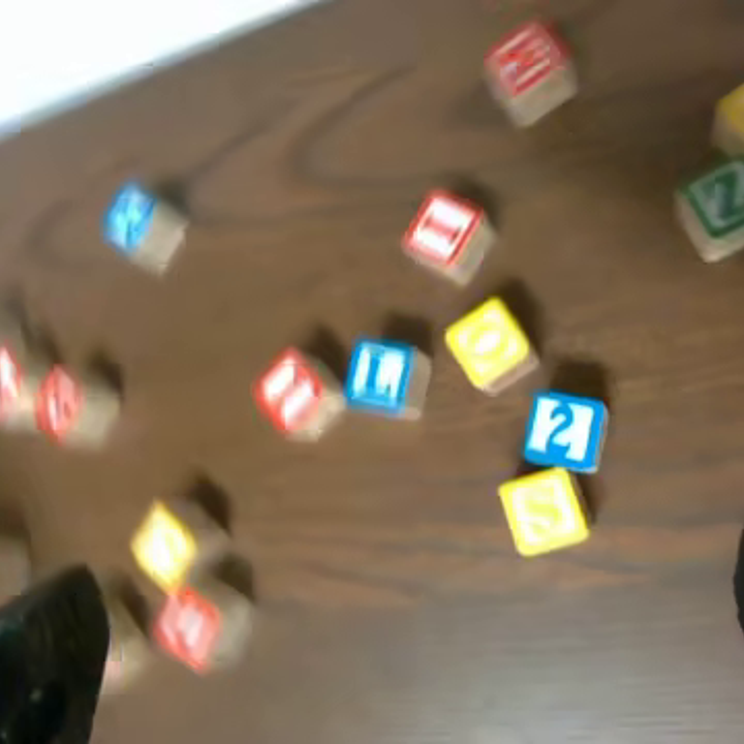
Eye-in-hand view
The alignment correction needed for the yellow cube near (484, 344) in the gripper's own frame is 32 mm right and 44 mm down.
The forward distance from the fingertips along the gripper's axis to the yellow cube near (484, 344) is 207 mm.
